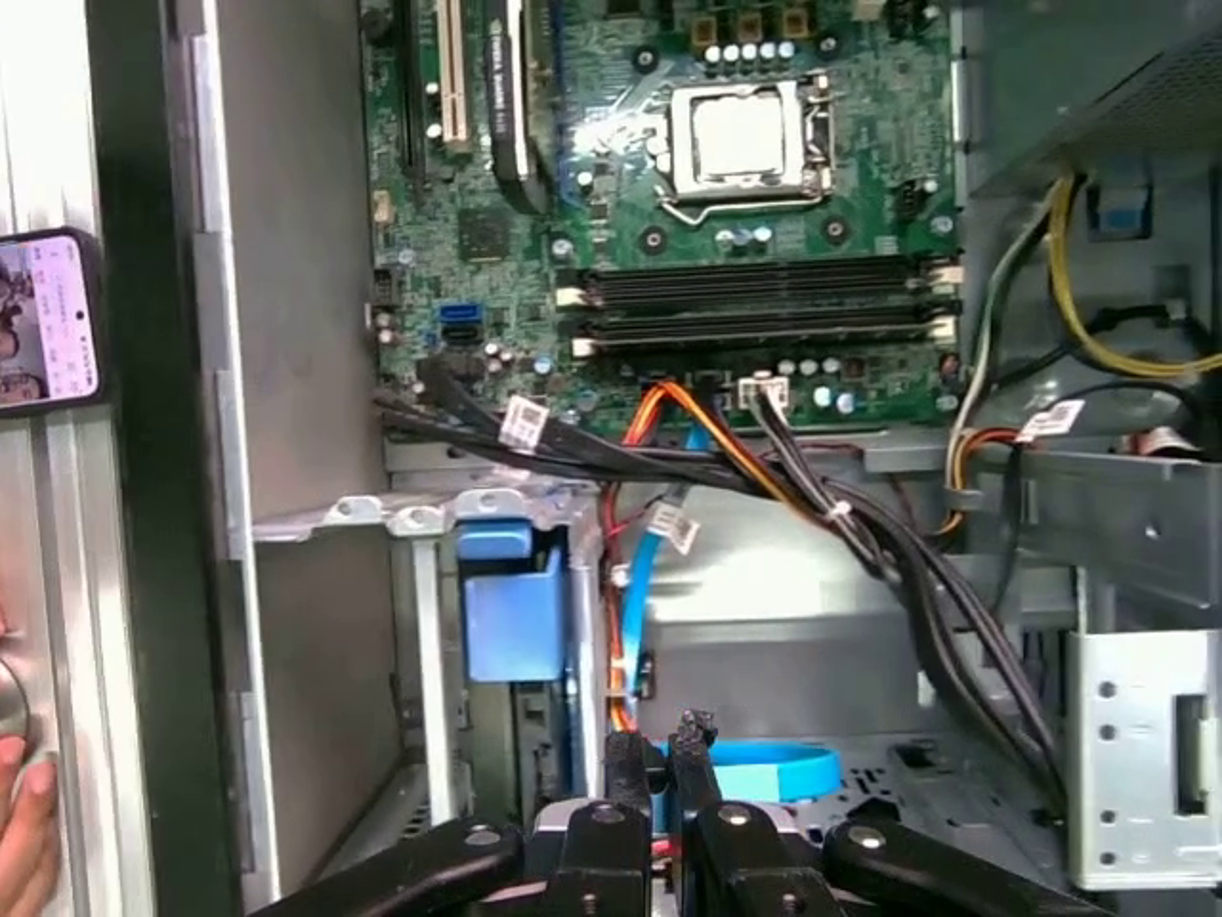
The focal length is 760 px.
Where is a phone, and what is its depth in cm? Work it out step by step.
Location: (48, 268)
Edges: (51, 230), (51, 409)
Size in the image = 409 - 230 = 179 px
Actual size ≈ 8.1 cm
Depth = focal length × actual size / size in the image = 760 × 8.1 / 179 = 34.4 cm
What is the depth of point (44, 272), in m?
0.34
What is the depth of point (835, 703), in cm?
34.0
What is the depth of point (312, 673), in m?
0.25
